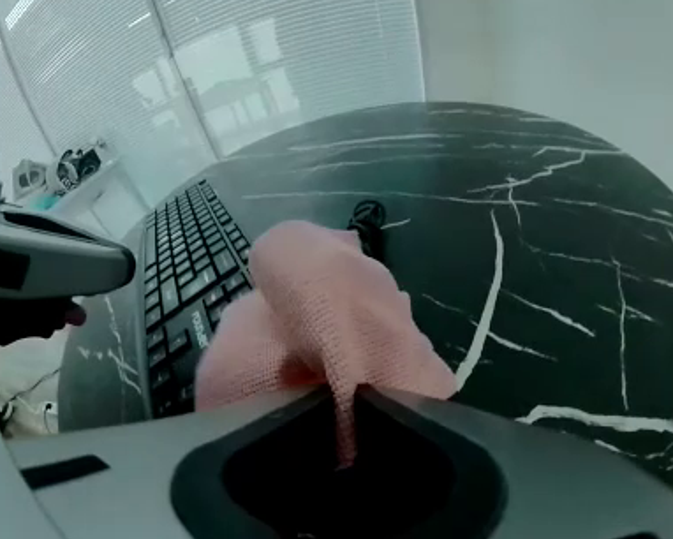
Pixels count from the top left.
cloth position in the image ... (310, 310)
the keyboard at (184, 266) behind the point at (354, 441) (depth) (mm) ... 133
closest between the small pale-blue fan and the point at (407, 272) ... No small pale-blue fan visible
